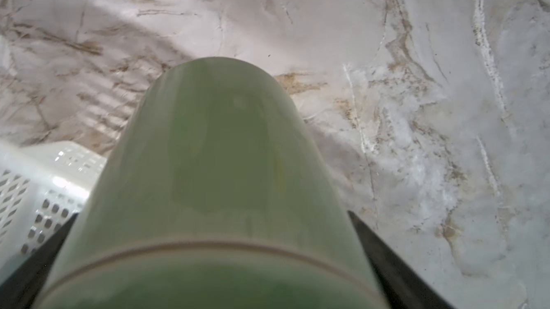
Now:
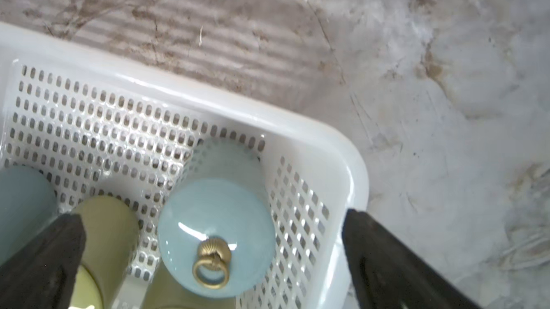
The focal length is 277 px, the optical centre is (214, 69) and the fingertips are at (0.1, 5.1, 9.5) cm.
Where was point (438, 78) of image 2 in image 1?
[450, 239]
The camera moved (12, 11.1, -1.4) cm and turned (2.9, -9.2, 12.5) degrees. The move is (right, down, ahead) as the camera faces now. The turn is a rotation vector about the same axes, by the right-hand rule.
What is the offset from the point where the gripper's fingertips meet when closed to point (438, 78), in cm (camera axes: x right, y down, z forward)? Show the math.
Same point in image 1: (450, 239)
Lens distortion: small
With the camera's turn undone = (450, 239) rotated by (-2.9, 9.2, -12.5) degrees = (593, 220)
Disparity in x = 593 - 438 = 155 px
Pixels from centre = 593 - 214 = 379 px
Depth = (focal length * move right - pixels from centre * move ahead) / disparity = (277 * 12 - 379 * (-1.4)) / 155 = (3324 - (-530.6)) / 155 = 3854.6 / 155 = 24.9 cm
Right of the camera = (x - centre x) * depth / focal length = (438 - 214) * 24.9 / 277 = 20.1 cm
Down from the camera = (y - centre y) * depth / focal length = (78 - 69) * 24.9 / 277 = 0.8 cm
Offset = (right, down, depth) - fingertips = (20.1, 0.8, 24.9) - (0.1, 5.1, 9.5) = (20.0, -4.3, 15.4) cm
If I closed now, would that point be between the fingertips? no
